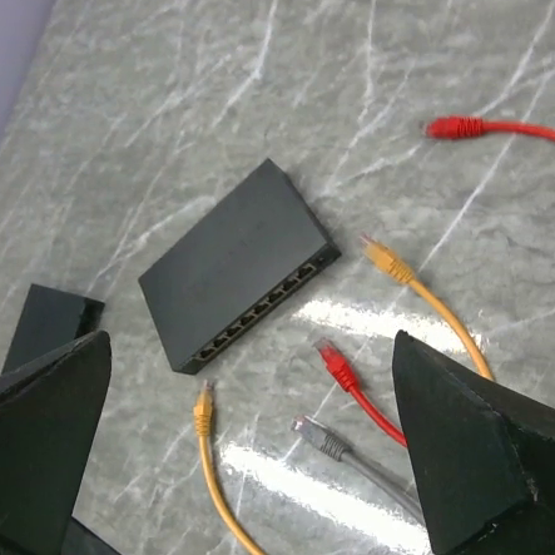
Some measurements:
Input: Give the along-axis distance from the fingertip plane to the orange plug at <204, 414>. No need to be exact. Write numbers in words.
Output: Eight centimetres.
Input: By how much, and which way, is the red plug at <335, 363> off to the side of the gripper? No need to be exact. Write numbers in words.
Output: Five centimetres to the right.
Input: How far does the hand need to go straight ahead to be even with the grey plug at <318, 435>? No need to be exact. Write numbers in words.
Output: Five centimetres.
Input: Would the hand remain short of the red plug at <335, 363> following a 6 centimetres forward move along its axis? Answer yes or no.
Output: Yes.
